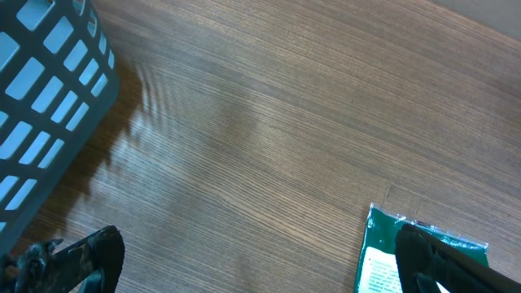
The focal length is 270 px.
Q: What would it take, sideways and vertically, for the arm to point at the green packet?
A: 11.6cm to the right / 15.1cm down
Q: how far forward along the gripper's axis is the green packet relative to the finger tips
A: 10.9cm
